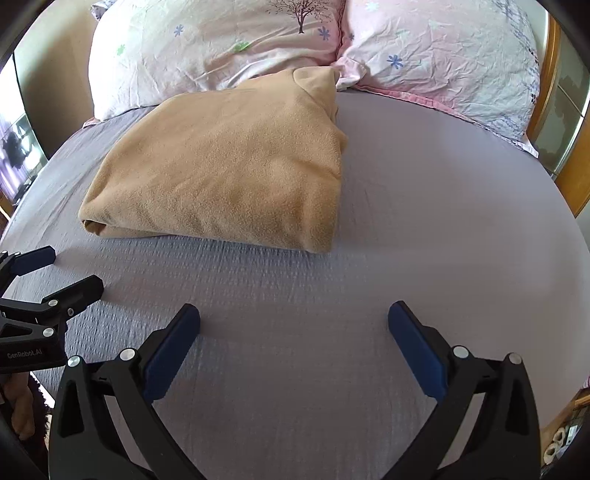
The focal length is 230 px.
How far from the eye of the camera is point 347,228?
138 millimetres

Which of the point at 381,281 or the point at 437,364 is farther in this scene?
the point at 381,281

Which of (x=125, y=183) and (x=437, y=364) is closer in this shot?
(x=437, y=364)

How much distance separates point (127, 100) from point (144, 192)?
362 mm

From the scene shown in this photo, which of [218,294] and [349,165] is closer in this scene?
[218,294]

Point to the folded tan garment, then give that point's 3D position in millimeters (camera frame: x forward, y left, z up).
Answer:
(229,170), at (114, 35, 38)

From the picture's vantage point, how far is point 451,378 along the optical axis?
0.051m

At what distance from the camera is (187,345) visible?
0.088 metres

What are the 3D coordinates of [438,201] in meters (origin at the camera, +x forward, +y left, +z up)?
(0.155, -0.116, 0.032)

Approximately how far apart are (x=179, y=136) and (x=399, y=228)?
0.167 m

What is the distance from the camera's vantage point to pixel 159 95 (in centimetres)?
28.1

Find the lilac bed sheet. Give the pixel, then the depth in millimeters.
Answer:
[424, 229], 137 millimeters

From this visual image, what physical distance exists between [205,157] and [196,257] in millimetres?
60

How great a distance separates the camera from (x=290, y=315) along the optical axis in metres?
0.108

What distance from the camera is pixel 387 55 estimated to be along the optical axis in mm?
238

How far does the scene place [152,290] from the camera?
113 millimetres

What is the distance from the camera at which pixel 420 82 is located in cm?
26.1

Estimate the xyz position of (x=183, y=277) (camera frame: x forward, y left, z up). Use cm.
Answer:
(11.8, 6.3, -2.1)
